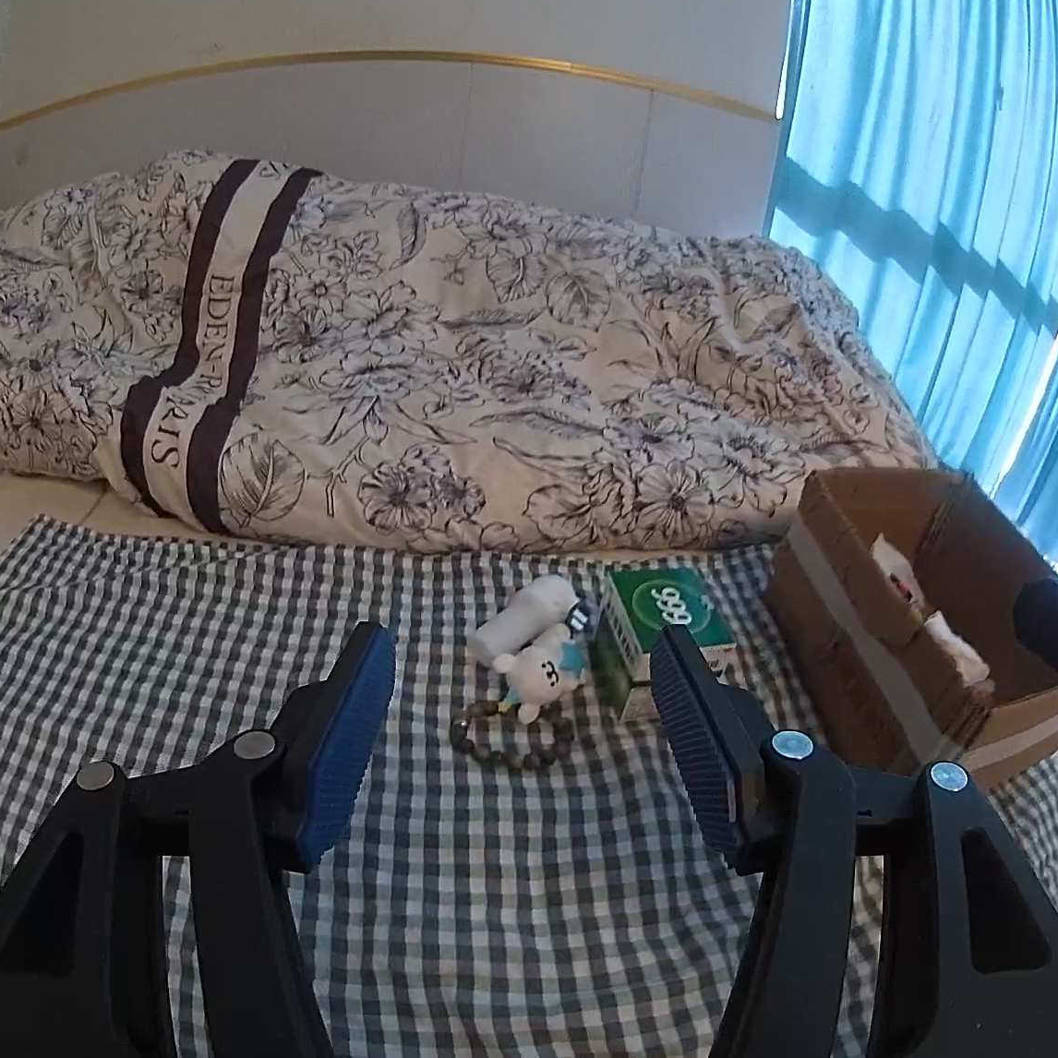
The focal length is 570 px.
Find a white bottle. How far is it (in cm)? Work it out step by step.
Location: (549, 597)
Endpoints: (469, 654), (572, 585)
Apparent span = √((572 − 469)² + (654 − 585)²) = 124 px
Physical span ≈ 10.5 cm
Distance = focal length × physical span / apparent span = 570 × 10.5 / 124 = 48.3 cm
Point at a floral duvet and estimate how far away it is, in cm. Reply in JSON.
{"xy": [282, 351], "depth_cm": 67.1}
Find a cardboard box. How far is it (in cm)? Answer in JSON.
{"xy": [893, 702], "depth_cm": 31.3}
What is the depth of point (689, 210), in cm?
116.3
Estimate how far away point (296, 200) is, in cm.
72.0
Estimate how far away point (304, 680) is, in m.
0.403
